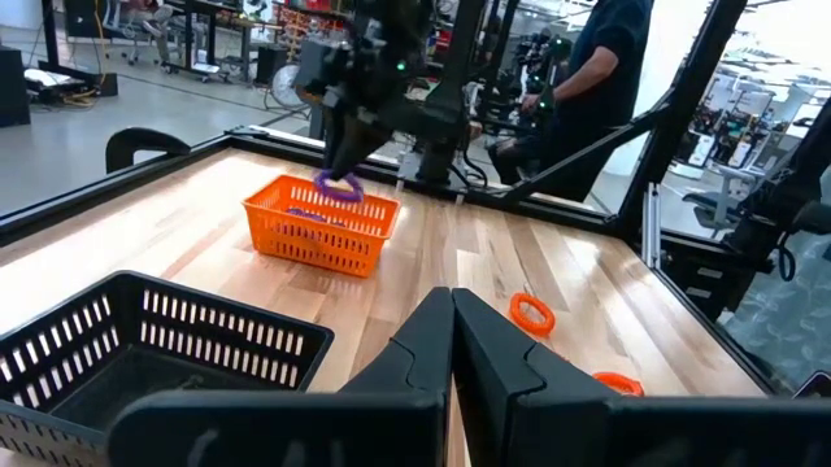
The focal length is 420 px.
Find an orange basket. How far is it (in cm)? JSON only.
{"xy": [339, 245], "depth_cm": 43.1}
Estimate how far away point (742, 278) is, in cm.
81.4
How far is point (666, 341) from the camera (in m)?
0.471
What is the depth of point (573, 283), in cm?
55.6
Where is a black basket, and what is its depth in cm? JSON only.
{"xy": [146, 336], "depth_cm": 29.2}
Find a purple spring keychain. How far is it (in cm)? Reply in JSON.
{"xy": [347, 195], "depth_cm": 49.7}
